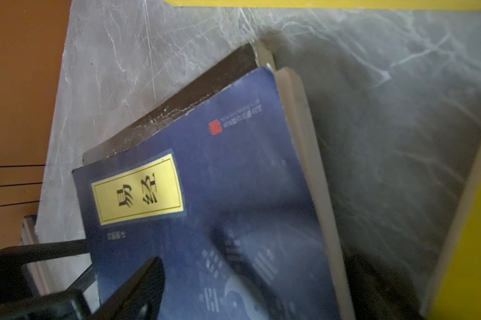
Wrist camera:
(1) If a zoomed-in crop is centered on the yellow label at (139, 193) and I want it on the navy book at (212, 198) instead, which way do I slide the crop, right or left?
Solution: Right.
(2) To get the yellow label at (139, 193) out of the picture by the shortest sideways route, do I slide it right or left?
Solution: Left.
